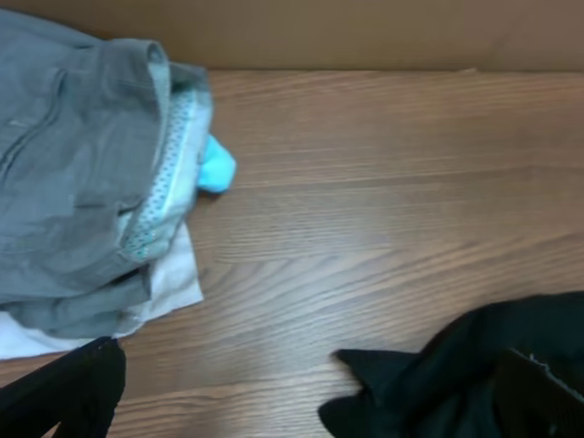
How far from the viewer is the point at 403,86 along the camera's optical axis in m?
0.548

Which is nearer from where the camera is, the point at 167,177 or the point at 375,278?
the point at 167,177

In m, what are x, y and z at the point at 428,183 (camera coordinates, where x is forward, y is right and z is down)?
(0.507, 0.179, -0.047)

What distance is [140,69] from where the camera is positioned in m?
0.313

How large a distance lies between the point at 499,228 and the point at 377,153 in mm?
187

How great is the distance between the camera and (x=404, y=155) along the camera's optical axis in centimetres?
51.4

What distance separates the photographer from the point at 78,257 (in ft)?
0.873

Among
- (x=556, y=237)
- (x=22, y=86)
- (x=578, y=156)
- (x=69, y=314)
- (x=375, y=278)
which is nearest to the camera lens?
(x=69, y=314)

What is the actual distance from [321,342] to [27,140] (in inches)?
12.98

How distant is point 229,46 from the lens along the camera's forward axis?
1.564ft

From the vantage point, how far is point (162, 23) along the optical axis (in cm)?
43.0

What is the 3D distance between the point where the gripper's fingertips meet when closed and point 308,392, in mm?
352

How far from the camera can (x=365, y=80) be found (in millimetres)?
541

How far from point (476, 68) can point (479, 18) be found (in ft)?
0.346

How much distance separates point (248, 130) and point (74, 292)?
0.287 metres

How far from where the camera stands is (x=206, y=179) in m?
0.407

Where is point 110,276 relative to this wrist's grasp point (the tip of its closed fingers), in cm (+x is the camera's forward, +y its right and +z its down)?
(17.8, -12.7, 0.5)

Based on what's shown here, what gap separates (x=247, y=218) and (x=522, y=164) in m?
0.390

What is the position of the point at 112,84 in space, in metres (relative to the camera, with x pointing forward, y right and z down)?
(0.328, -0.145, -0.109)

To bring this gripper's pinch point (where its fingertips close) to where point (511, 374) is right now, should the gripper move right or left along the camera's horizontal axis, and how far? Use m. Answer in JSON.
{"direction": "right", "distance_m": 0.046}

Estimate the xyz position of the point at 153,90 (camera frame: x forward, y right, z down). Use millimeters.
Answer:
(321, -110, -103)

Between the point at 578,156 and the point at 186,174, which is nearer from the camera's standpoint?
the point at 186,174

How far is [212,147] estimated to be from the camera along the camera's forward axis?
0.416m

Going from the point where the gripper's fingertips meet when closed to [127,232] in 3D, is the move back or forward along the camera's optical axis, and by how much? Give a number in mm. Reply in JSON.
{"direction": "forward", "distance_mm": 211}

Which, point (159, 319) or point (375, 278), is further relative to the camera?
point (375, 278)

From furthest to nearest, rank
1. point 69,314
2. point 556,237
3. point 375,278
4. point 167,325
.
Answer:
point 556,237
point 375,278
point 167,325
point 69,314

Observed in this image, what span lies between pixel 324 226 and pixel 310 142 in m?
0.111
